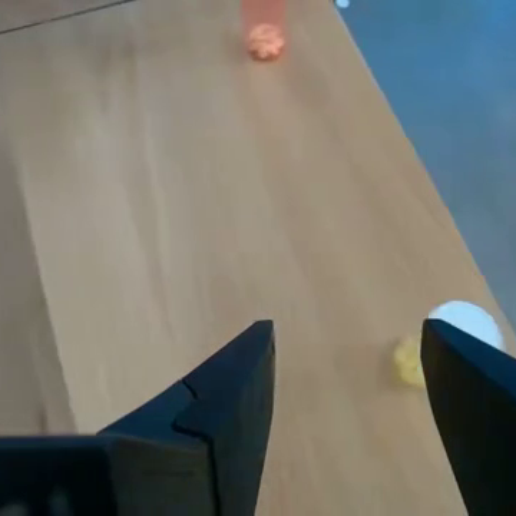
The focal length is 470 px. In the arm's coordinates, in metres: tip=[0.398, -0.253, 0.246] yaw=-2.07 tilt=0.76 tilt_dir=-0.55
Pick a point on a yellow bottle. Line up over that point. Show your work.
Yellow bottle: at (409, 363)
Spot straight below the gripper: (322, 391)
Offset right in the picture ≈ 0.038 m
Offset up in the picture ≈ 0.012 m
Picture right, in the arm's axes = (cos(yaw), sin(yaw)) = (cos(-2.07), sin(-2.07)) = (-0.479, -0.878)
Picture up, in the arm's axes = (-sin(yaw), cos(yaw)) = (0.878, -0.479)
Move = offset right * picture right + offset up * picture up = 0.038 * (-0.479, -0.878) + 0.012 * (0.878, -0.479) = (-0.008, -0.039) m
New position = tip + move = (0.398, -0.253) + (-0.008, -0.039) = (0.390, -0.292) m
Distance to move = sqrt((-0.008)^2 + (-0.039)^2) = 0.040 m
Already lined up (within 0.02 m)? 0.040 >= 0.02, so no
